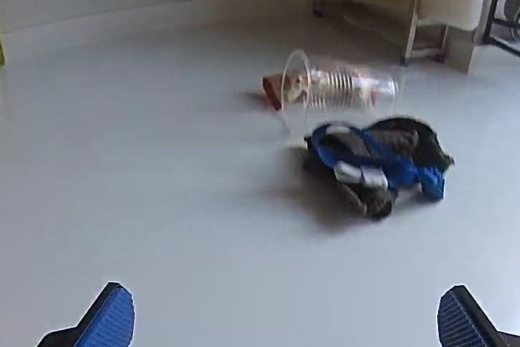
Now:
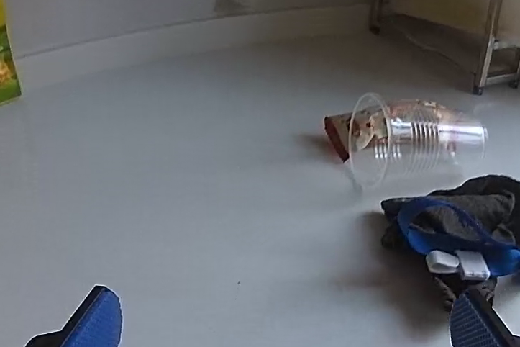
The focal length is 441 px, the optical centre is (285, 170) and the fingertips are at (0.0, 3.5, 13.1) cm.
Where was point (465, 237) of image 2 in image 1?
[369, 156]
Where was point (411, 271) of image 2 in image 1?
[325, 186]
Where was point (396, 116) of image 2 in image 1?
[319, 69]
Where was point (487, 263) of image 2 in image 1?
[387, 175]
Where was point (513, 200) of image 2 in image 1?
[416, 136]
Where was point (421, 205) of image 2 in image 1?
[333, 133]
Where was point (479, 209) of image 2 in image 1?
[385, 140]
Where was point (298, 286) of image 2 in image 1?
[231, 198]
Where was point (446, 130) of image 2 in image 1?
[365, 85]
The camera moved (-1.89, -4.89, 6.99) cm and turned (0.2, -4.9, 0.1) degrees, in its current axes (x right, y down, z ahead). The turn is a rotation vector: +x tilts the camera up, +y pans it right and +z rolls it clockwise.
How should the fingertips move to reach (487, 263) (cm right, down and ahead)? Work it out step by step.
Same point in image 1: (387, 175)
Lens distortion: too large to triangulate
Depth by eye ≈ 23.3 cm
Right of the camera ≈ 11.7 cm
Down from the camera ≈ 5.4 cm
Offset = (right, down, depth) - fingertips = (11.7, 5.4, 23.3) - (0.0, 3.5, 13.1) = (11.7, 1.9, 10.2) cm
Would the fingertips close on that exact spot? no
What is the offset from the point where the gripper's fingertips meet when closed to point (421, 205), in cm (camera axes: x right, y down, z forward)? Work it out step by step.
Same point in image 1: (333, 133)
Lens distortion: small
With the camera's turn undone = (333, 133) rotated by (-0.2, 4.9, -0.1) degrees = (372, 134)
Shift in y = 134 - 205 = -71 px
Pixels from centre = 134 - 170 = -36 px
Depth = (focal length · move down - pixels from centre · move ahead) / shift = (441 · (-4.89) - (-36) · 6.99) / (-71) = (-2156.49 - (-251.64)) / (-71) = -1904.85 / (-71) = 26.8 cm
Right of the camera ≈ 8.6 cm
Down from the camera ≈ 2.2 cm
Offset = (right, down, depth) - fingertips = (8.6, 2.2, 26.8) - (0.0, 3.5, 13.1) = (8.6, -1.3, 13.7) cm
Would the fingertips close on that exact spot? no
